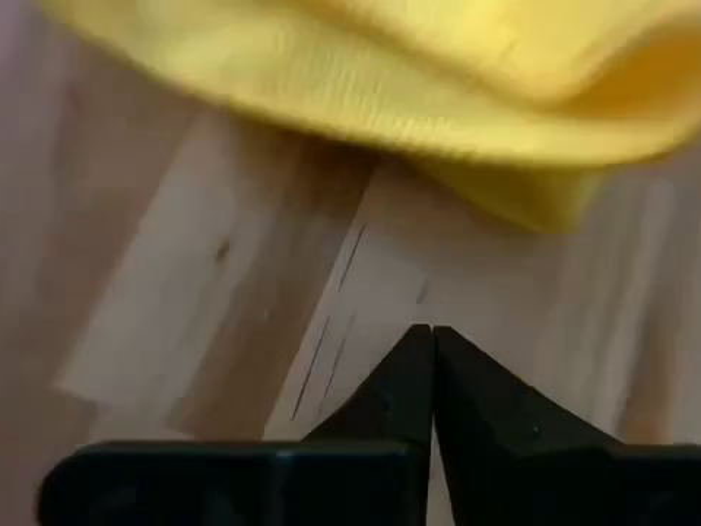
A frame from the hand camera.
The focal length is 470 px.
i need the depth for the spot at column 504, row 181
I need it in metres. Answer in a sentence. -> Along the camera's viewing axis, the spot at column 504, row 181 is 0.118 metres out.
Estimate the distance between the camera and the spot at column 310, row 221. I need it in metres. Answer in a sentence. -> From the viewpoint of this photo, the spot at column 310, row 221 is 0.118 metres away.
Depth to the spot at column 206, row 40, please. I need it in metres. Answer in a sentence. -> From the viewpoint of this photo, the spot at column 206, row 40 is 0.109 metres away.
Give the depth of the spot at column 593, row 393 relative to the camera. I need it in metres. Answer in a sentence. -> The scene depth at the spot at column 593, row 393 is 0.123 metres.
Estimate how far from the lens the spot at column 13, row 408 is. I need it in metres. Answer in a sentence. -> The camera sees the spot at column 13, row 408 at a depth of 0.103 metres.
